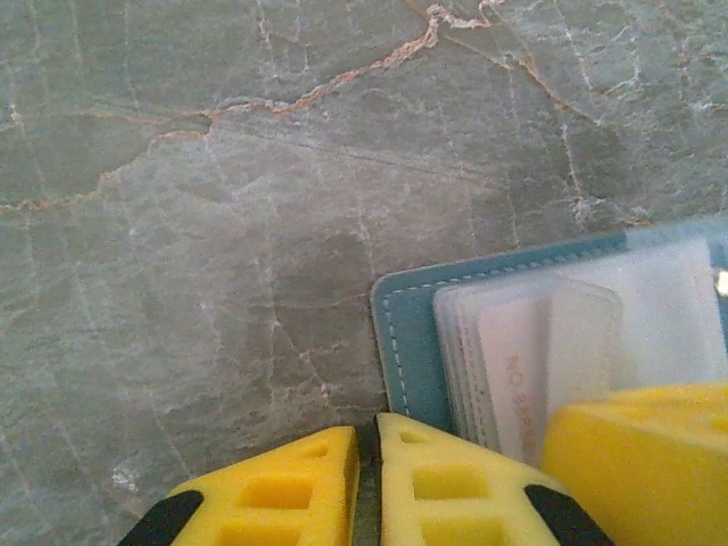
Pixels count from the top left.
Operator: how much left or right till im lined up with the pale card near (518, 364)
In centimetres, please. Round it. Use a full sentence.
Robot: In the left-right direction, the pale card near (518, 364) is displaced from the claw by 3 centimetres to the right.
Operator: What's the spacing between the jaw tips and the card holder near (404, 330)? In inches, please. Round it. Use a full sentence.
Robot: The distance separating the card holder near (404, 330) from the fingertips is 1 inch.
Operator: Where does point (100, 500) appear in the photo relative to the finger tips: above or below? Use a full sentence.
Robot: In the photo, point (100, 500) is below the finger tips.
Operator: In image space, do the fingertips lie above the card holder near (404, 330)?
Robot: No.
